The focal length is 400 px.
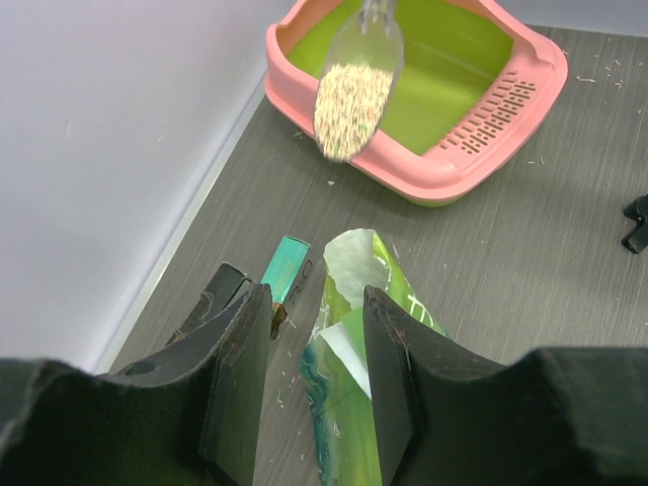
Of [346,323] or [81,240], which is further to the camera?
[81,240]

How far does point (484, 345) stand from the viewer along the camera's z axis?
1.510 ft

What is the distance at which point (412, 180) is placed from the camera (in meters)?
0.458

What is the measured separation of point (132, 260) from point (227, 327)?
0.561 metres

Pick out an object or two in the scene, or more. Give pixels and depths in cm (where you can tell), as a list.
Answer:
- teal box (285, 267): 50.4 cm
- litter box (451, 174): 44.3 cm
- clear scoop (362, 51)

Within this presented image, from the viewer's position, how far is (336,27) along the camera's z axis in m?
0.632

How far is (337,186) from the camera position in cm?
58.5

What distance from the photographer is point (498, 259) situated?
0.492 metres

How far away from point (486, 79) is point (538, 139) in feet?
0.392

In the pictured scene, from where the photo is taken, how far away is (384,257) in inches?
12.23

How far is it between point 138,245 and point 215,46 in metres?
0.325

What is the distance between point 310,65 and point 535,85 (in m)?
0.337

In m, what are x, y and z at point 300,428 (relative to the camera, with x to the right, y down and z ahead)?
(-0.030, 0.220, 0.475)

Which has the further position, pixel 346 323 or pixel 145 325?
pixel 145 325

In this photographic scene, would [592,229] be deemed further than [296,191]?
No

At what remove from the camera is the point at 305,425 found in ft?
1.555

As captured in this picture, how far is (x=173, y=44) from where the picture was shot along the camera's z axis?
53.6cm

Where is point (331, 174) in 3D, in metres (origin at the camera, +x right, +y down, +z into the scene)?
(0.010, -0.105, 0.595)
